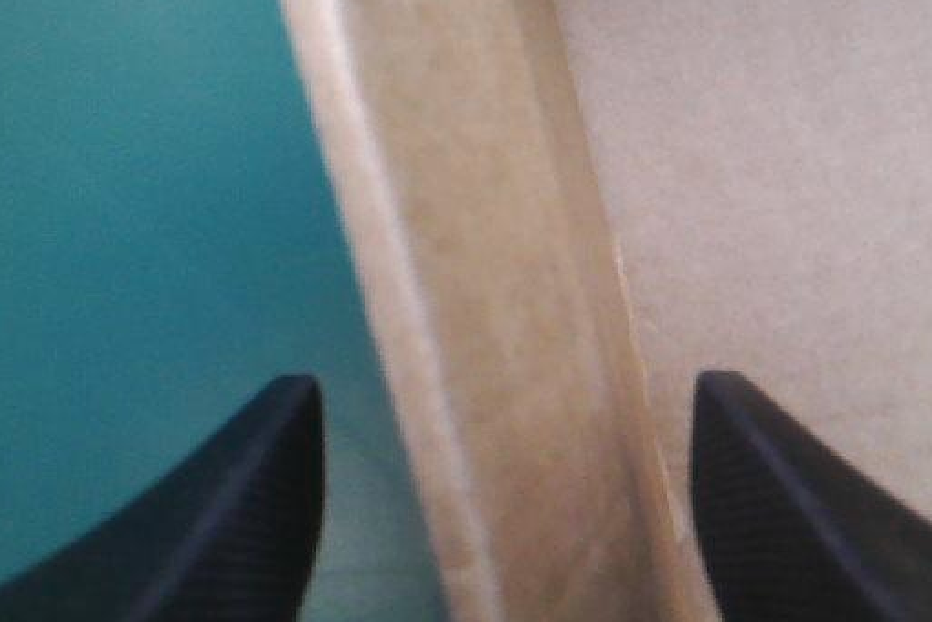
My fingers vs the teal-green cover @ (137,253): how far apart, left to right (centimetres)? 7.7 to the left
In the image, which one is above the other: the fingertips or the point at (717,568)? The fingertips.
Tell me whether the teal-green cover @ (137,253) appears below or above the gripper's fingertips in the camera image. Above.
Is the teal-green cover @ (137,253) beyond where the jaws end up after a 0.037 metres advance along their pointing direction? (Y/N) Y.
